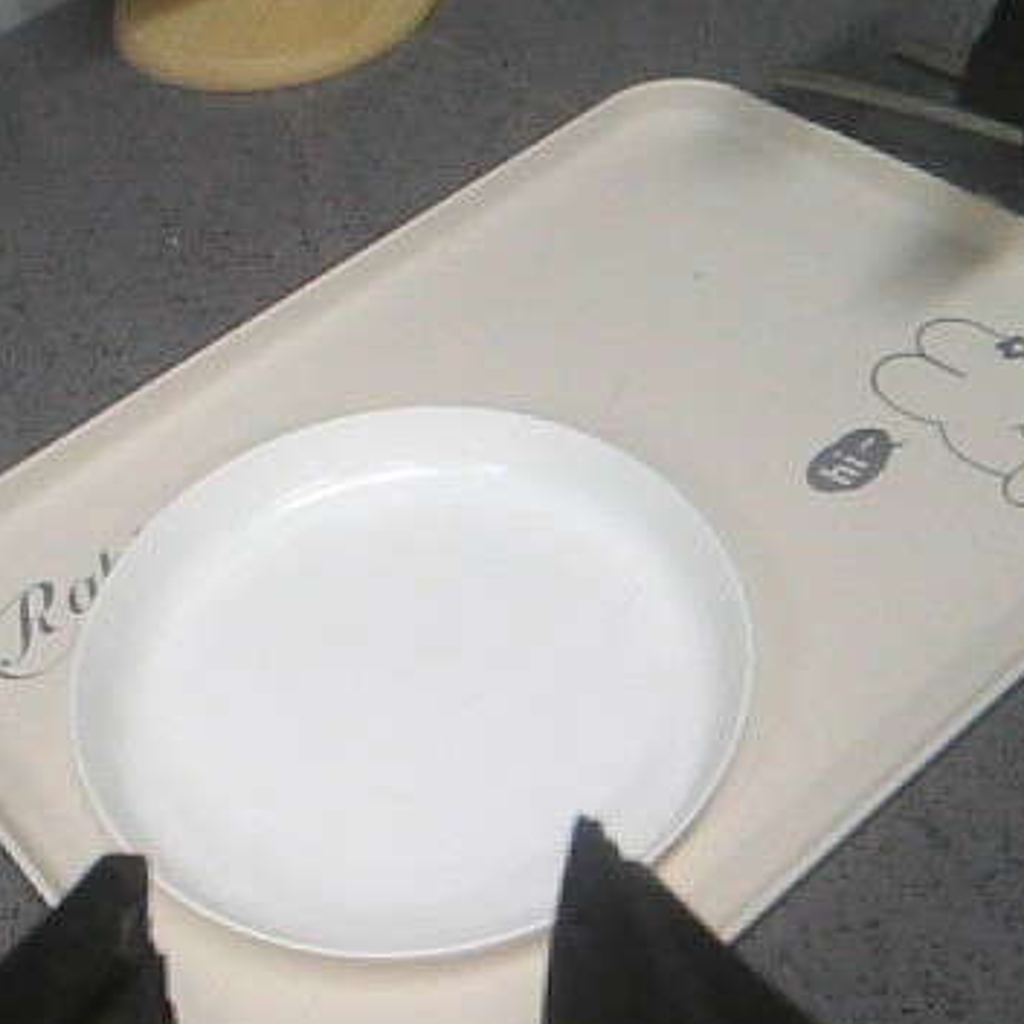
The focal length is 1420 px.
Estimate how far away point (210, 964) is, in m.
0.354
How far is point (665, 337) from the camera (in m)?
0.474
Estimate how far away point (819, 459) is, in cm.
43.0
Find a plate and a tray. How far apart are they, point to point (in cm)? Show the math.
Plate: pixel (422, 636), depth ≈ 40.6 cm
Tray: pixel (938, 416), depth ≈ 43.4 cm
Gap across the image ≈ 17.1 cm
Depth gap = 43.4 − 40.6 = 2.8 cm
Distance = √(gap across the image² + depth gap²) = √(17.1² + 2.8²) = 17.3 cm
